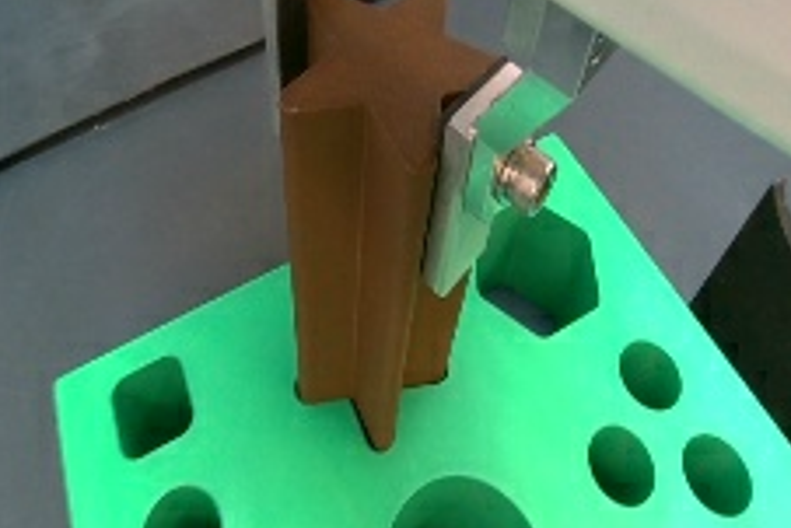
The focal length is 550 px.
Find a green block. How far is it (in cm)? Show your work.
Pixel: (631, 501)
Endpoints: (61, 435), (778, 435)
Apparent span = 778 − 61 = 717 px
Physical span ≈ 25.1 cm
Depth = focal length × physical span ÷ apparent span = 550 × 25.1 ÷ 717 = 19.3 cm
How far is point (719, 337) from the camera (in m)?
0.247
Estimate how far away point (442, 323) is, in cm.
17.3
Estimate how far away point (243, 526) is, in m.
0.179
